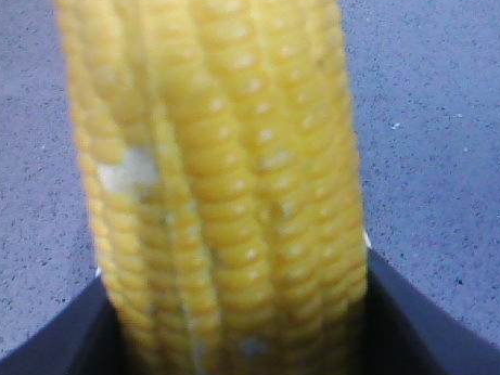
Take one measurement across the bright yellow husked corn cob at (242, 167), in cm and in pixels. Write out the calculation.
True size ≈ 4.7 cm
Endpoints: (85, 188), (356, 153)
Size in the image = sqrt((356 - 85)^2 + (188 - 153)^2) = 273 px
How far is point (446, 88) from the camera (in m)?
0.472
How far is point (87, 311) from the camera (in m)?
0.092
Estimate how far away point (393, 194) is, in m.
0.426
